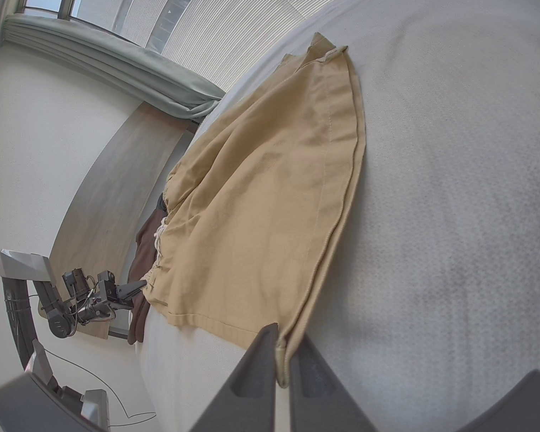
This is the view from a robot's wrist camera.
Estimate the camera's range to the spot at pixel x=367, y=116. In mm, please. 100 mm
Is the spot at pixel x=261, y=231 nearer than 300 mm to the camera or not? yes
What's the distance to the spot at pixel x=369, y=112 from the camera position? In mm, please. 100 mm
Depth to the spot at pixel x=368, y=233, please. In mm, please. 75 mm
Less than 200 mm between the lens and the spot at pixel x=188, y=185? no
